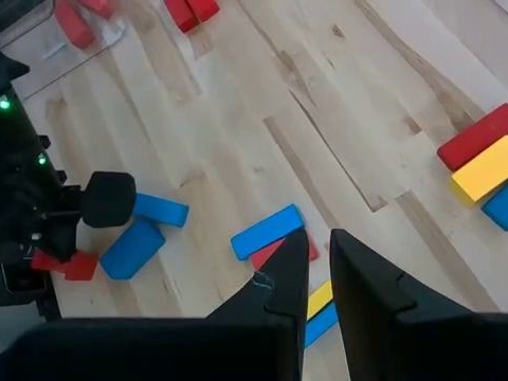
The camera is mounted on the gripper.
<question>For the yellow block at pixel (504, 158) to be deleted by the crop, which half of the frame should be trimmed off, right or left?</question>
<answer>Right.</answer>
<question>Starting at the blue rectangular block at pixel (326, 319) and applying the offset to the yellow block at pixel (504, 158) twice, on which side of the yellow block at pixel (504, 158) do you land, left or right?</question>
<answer>Right.</answer>
<question>If this photo were rotated 90 degrees clockwise, would the blue rectangular block at pixel (326, 319) end up below or above the red block at pixel (502, 121)?</question>
<answer>Above.</answer>
